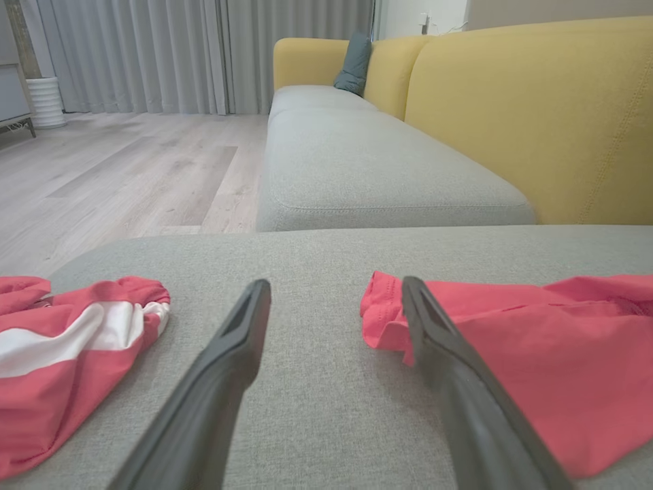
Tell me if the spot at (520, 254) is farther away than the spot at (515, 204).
No

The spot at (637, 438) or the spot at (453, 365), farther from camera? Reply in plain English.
The spot at (637, 438) is further.

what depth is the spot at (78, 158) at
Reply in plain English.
I'd estimate 196.6 cm.

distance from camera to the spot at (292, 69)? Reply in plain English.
Somewhere near 259.9 cm.

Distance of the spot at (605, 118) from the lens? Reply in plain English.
Maybe 56.6 cm.

